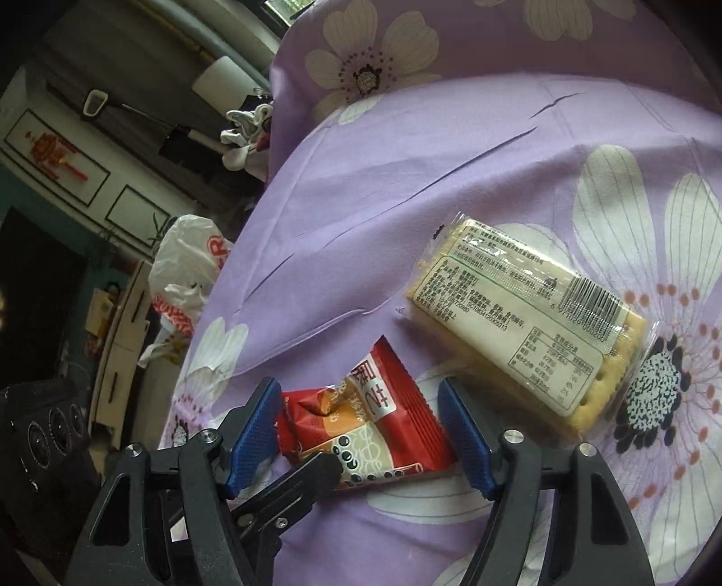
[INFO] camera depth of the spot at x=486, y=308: 10 centimetres
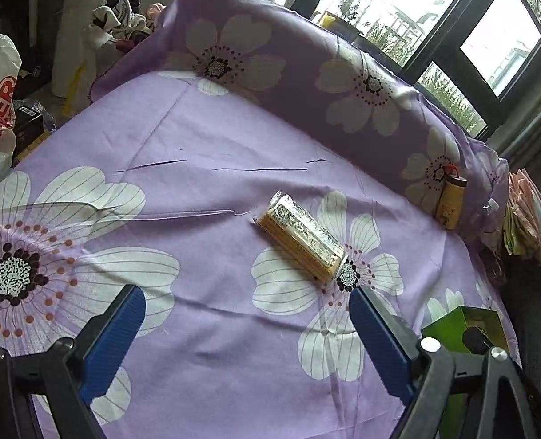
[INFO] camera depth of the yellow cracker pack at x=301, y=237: 29 centimetres
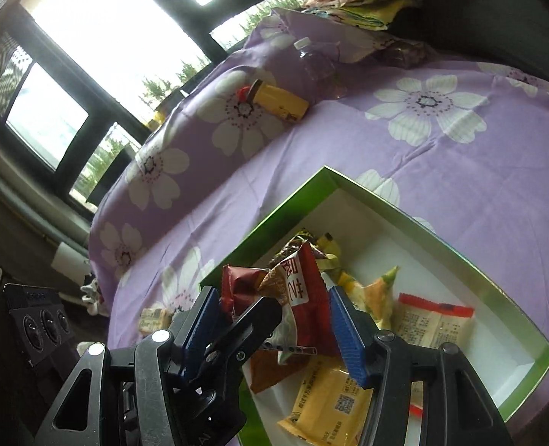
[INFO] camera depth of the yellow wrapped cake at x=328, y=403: 13 centimetres
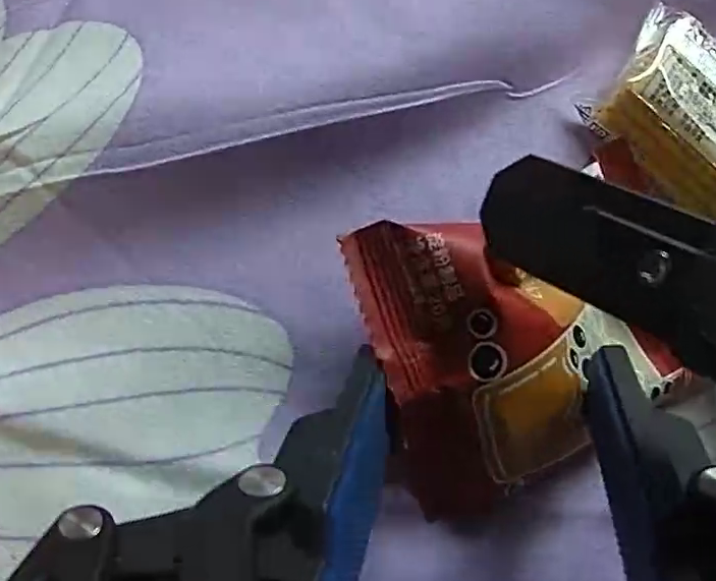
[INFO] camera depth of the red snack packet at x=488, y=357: 11 centimetres
